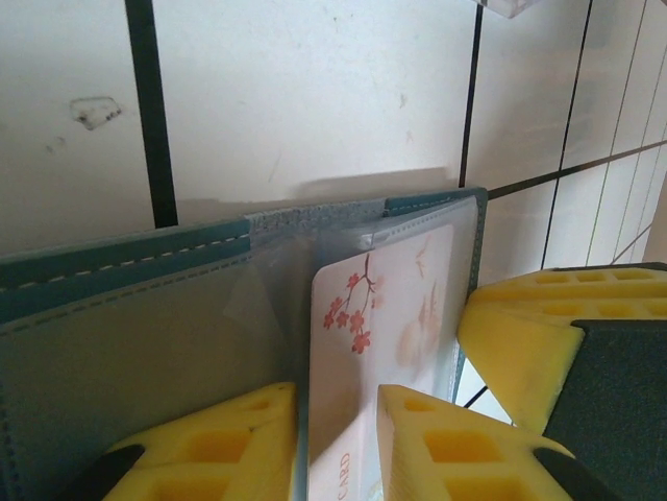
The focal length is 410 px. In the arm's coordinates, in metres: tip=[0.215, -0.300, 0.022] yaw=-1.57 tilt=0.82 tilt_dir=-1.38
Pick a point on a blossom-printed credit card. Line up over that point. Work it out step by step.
Blossom-printed credit card: pixel (380, 312)
Spot straight below the gripper: (337, 403)
Error right in the image ~ 0.013 m
Error up in the image ~ 0.019 m
Image right, in the arm's axes = (cos(yaw), sin(yaw)) = (cos(-1.57), sin(-1.57)) = (0.001, -1.000)
Image up, in the arm's axes = (-sin(yaw), cos(yaw)) = (1.000, 0.001)
Move = error right * image right + error up * image up = 0.013 * (0.001, -1.000) + 0.019 * (1.000, 0.001) = (0.019, -0.013) m
New position = tip + move = (0.215, -0.300) + (0.019, -0.013) = (0.234, -0.313) m
Distance to move = sqrt(0.019**2 + (-0.013)**2) = 0.023 m
Lined up before the move (within 0.02 m)? 0.023 >= 0.02, so no
